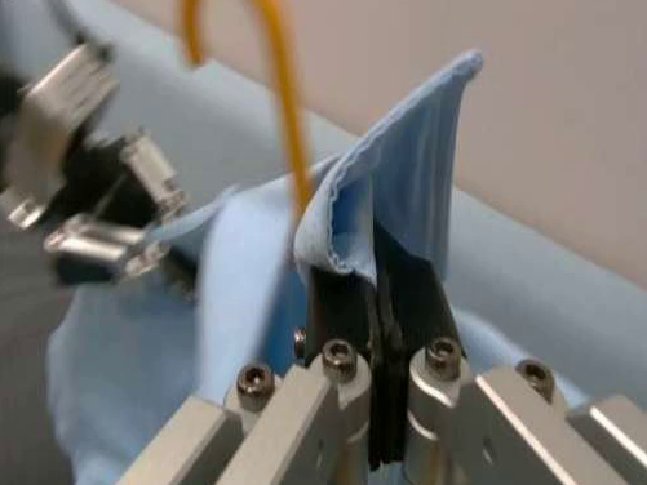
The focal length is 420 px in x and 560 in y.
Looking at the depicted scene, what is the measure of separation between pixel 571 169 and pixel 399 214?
49.6 cm

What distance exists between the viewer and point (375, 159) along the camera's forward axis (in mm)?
123

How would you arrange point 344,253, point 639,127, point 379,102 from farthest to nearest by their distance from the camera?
point 379,102, point 639,127, point 344,253

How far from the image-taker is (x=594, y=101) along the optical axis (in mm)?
498

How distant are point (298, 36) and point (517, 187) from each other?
398 mm

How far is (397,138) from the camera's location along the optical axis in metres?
0.124

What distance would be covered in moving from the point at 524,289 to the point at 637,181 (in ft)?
0.525

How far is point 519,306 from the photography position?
502 mm

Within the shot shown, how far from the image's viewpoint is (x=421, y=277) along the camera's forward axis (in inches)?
4.67

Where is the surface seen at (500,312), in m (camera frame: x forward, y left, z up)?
(0.511, -0.217, -0.065)

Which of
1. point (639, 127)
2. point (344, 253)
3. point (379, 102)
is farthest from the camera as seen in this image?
point (379, 102)

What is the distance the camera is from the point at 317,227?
0.116 metres

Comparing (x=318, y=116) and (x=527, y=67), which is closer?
(x=527, y=67)

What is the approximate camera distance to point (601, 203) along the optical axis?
52.1 centimetres

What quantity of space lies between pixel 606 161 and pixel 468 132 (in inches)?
6.72

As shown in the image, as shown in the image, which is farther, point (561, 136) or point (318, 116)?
point (318, 116)

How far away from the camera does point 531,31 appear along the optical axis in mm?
517

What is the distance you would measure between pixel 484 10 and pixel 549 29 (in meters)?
0.080

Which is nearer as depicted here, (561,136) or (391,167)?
(391,167)

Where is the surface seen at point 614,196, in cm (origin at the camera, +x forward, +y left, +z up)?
(51.1, -35.7, 4.2)

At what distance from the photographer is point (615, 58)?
477 millimetres

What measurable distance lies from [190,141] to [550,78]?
1.916ft

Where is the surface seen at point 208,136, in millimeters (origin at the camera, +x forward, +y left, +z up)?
(747, 204, 142)
